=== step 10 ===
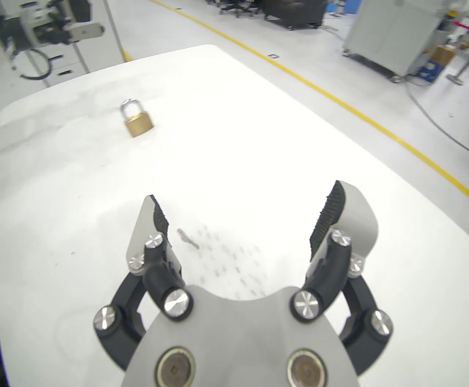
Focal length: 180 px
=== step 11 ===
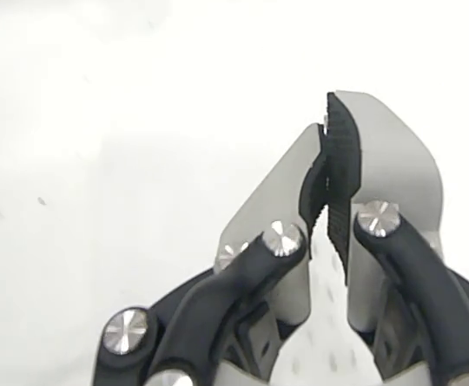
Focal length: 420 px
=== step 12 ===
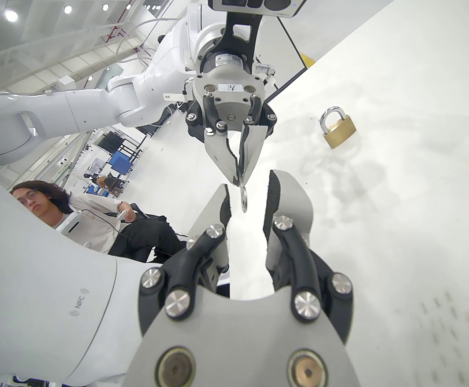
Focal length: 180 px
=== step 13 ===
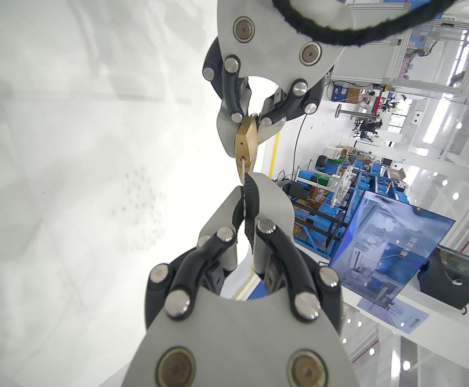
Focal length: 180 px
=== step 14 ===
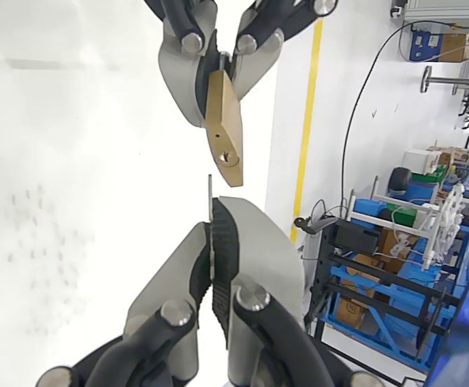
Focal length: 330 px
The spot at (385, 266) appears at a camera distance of 2.94 m.
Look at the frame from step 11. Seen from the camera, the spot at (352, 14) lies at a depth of 0.29 m.
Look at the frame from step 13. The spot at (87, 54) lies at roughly 0.16 m from the camera.
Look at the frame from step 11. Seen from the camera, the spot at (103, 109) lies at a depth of 0.28 m.
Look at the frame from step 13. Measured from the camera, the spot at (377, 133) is 5.83 m away.
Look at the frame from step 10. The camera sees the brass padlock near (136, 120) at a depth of 0.31 m.
